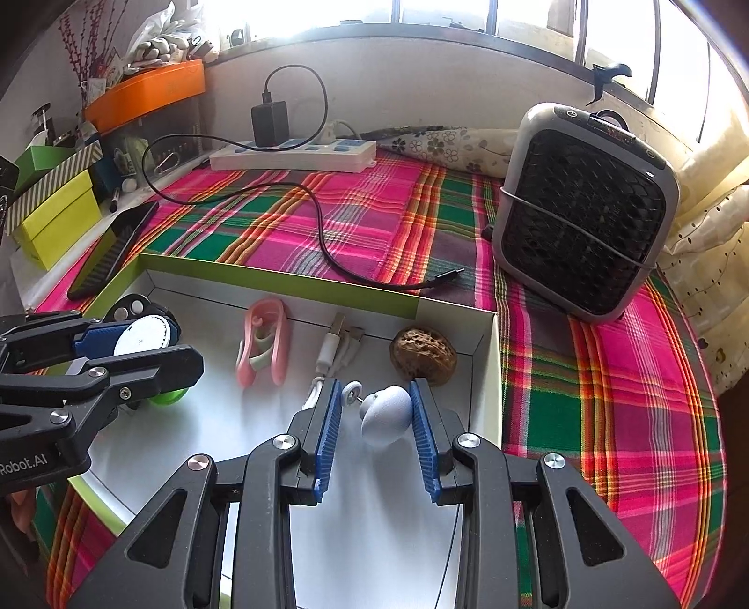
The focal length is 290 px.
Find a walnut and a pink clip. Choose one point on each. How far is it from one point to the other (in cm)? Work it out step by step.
Walnut: pixel (423, 355), depth ≈ 12.1 cm
Pink clip: pixel (262, 341), depth ≈ 13.5 cm
Gap across the image ≈ 7.6 cm
Depth gap = 13.5 - 12.1 = 1.4 cm
Total distance = √(gap across the image² + depth gap²) = √(7.6² + 1.4²) = 7.7 cm
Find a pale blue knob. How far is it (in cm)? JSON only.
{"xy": [385, 414], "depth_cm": 10.0}
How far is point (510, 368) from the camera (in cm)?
14.7
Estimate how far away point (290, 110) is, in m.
0.390
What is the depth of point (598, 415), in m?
0.122
